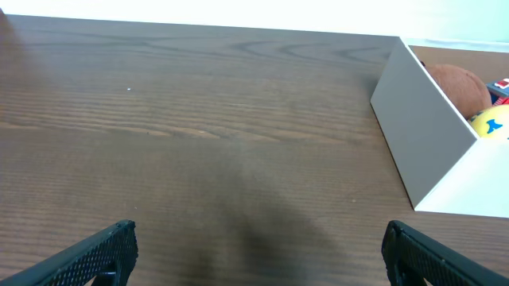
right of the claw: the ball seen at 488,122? Yes.
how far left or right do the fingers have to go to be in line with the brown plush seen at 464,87 Right 21.4 cm.
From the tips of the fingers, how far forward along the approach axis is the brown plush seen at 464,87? 19.1 cm.
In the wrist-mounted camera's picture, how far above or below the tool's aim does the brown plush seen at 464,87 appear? Up 0.8 cm.
